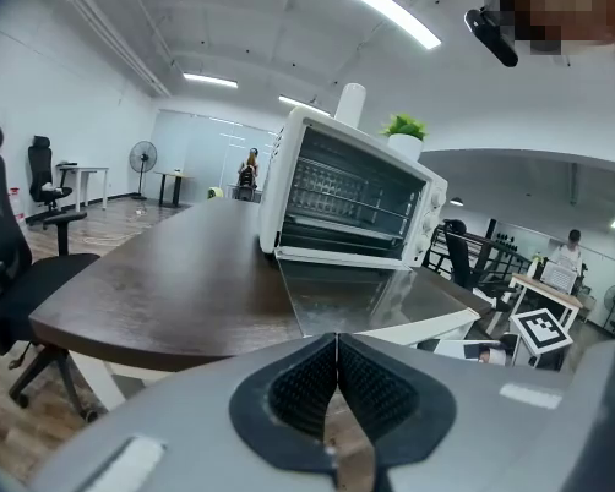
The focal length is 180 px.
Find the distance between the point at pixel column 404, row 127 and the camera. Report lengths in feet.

1.3 feet

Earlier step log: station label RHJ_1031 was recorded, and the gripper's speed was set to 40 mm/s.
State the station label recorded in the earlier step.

RHJ_1031

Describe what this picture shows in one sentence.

A gripper faces a white toaster oven with its door open on a dark wooden table, in a large room with office chairs, desks, a standing fan and people in the background.

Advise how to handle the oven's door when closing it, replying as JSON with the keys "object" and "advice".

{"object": "oven door", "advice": "Lift it gently from its free edge and swing it up on its bottom hinge, without striking the glass."}

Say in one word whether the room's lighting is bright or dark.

Bright

